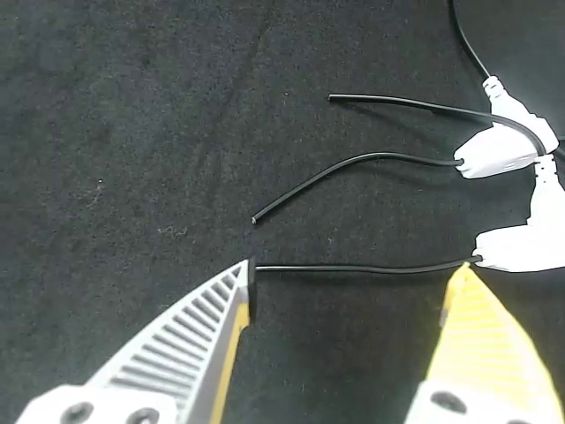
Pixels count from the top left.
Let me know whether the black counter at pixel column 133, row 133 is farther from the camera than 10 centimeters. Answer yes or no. Yes
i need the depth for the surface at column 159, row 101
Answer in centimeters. 21.8 centimeters
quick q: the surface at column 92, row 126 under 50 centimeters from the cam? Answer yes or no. Yes
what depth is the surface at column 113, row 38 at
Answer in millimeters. 224 millimeters
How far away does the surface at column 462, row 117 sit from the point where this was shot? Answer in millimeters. 254 millimeters
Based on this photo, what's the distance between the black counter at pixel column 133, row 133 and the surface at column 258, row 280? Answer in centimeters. 9.9 centimeters
